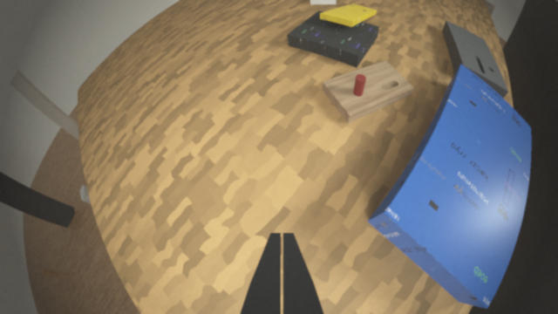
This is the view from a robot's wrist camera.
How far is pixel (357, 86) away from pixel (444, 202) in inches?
6 in.

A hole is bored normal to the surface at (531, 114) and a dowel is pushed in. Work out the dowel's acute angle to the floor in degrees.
0 deg.

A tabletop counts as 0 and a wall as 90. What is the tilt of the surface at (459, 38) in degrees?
0 deg.

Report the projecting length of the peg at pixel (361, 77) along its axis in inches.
1 in.

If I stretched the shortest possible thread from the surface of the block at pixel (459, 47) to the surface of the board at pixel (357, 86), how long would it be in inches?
5 in.

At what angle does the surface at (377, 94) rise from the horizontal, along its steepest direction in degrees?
0 deg.

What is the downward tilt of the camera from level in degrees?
63 deg.

